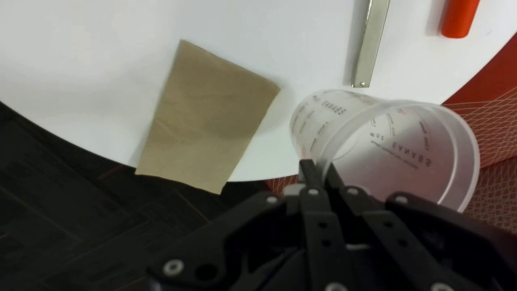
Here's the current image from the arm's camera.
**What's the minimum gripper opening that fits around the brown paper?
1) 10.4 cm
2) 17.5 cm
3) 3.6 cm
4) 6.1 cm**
1)

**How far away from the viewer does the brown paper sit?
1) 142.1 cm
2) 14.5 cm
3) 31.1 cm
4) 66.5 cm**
3)

